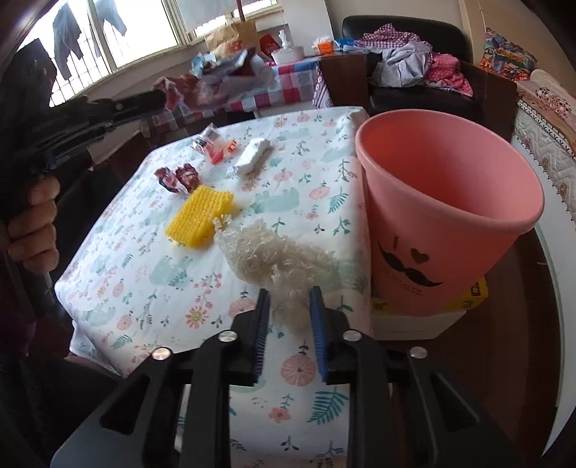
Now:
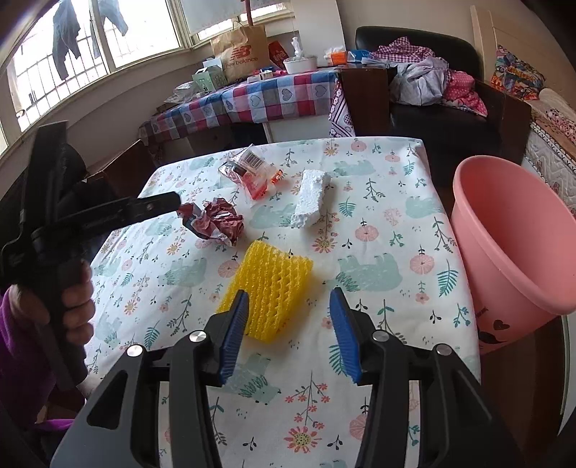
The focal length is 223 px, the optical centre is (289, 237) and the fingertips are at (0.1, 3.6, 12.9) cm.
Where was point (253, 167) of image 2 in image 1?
[212, 139]
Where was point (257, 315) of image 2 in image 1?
[187, 229]
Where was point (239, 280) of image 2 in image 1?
[184, 210]
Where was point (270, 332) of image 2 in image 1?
[193, 239]
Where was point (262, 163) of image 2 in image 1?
[218, 136]
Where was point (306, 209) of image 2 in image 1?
[240, 163]
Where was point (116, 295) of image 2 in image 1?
[110, 241]
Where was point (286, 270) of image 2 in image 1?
[213, 200]
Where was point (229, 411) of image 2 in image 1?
[159, 297]
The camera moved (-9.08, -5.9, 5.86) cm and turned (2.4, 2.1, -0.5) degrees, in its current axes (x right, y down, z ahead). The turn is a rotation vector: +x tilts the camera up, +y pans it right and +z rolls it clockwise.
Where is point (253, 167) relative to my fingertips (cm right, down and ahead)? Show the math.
In image 1: (212, 139)
Lens distortion: too large to triangulate
Depth by eye: about 26.1 cm
Right of the camera: about -4.3 cm
Down from the camera: about -8.6 cm
From the fingertips = (right, down, depth) - fingertips = (-4.3, -8.6, 26.1) - (0.1, 3.6, 12.9) = (-4.4, -12.2, 13.2) cm
Would the fingertips close on that exact spot? no
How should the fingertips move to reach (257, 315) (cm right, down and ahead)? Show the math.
In image 1: (187, 229)
Lens distortion: too large to triangulate
Depth by eye: about 15.6 cm
Right of the camera: about -2.4 cm
Down from the camera: about 5.8 cm
From the fingertips = (right, down, depth) - fingertips = (-2.4, 5.8, 15.6) - (0.1, 3.6, 12.9) = (-2.5, 2.2, 2.7) cm
Would the fingertips close on that exact spot? no
